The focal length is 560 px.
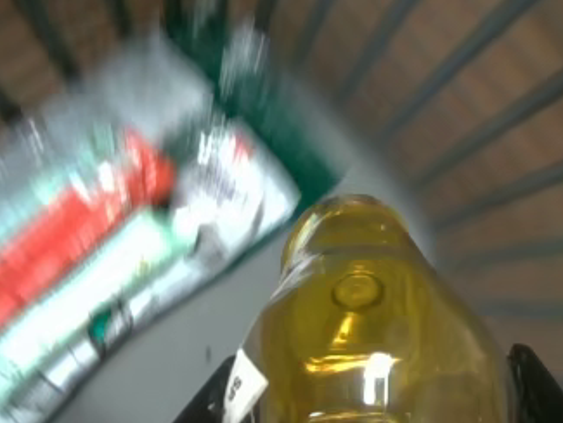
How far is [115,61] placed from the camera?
1.085 ft

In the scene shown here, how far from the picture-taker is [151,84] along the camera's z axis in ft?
1.089

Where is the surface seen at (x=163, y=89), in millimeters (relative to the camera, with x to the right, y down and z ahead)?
(-65, -70, 333)

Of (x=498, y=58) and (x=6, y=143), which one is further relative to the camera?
(x=6, y=143)

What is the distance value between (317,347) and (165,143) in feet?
0.882

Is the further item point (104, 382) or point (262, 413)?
point (104, 382)

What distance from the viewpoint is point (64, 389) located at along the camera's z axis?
31.0cm

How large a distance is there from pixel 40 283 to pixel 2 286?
0.050 ft

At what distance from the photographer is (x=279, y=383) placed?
7.3cm

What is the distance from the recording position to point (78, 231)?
0.292 meters

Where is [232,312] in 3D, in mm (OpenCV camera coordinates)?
(-26, 58, 339)

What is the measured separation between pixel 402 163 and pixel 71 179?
0.577 feet

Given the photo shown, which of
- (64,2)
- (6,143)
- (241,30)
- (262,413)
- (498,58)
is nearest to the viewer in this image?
(262,413)

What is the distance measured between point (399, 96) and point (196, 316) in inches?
6.64

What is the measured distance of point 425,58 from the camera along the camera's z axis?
0.819 feet

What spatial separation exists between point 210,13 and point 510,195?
20.2cm

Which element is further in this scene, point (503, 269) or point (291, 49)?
point (291, 49)

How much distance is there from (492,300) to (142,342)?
0.192m

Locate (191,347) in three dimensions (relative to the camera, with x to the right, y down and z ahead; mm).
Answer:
(-48, 76, 334)

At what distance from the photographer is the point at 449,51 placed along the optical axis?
235 mm

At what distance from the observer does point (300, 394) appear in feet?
0.231

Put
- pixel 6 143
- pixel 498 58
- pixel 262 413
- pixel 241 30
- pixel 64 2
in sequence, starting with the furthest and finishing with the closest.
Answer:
1. pixel 241 30
2. pixel 6 143
3. pixel 64 2
4. pixel 498 58
5. pixel 262 413

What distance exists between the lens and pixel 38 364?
298 millimetres
